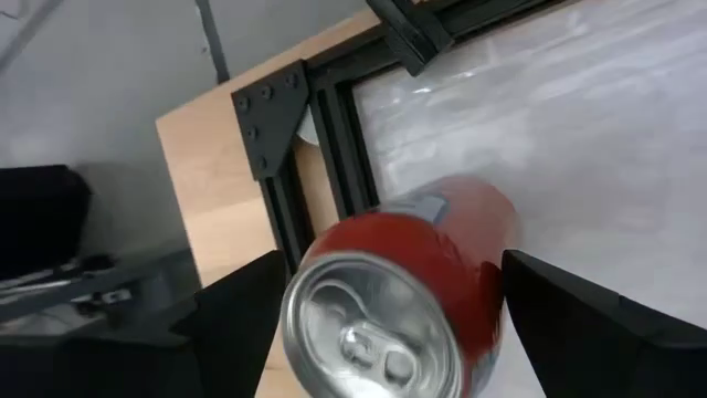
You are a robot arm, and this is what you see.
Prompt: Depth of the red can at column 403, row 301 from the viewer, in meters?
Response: 0.09

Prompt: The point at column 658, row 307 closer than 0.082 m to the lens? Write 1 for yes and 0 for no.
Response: 0

